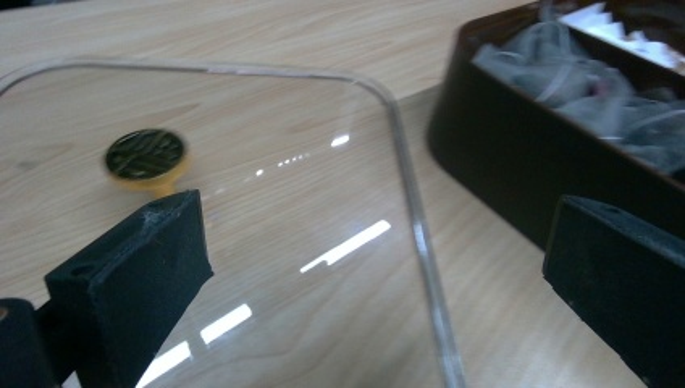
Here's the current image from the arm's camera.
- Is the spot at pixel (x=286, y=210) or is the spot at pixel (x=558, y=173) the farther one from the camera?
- The spot at pixel (x=286, y=210)
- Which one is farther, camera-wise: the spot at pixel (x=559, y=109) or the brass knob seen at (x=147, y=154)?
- The spot at pixel (x=559, y=109)
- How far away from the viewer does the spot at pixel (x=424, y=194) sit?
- 191 millimeters
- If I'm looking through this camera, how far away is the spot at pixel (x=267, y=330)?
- 137 millimeters
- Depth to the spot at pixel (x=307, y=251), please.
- 162 millimeters
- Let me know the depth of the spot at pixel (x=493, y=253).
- 171 millimeters
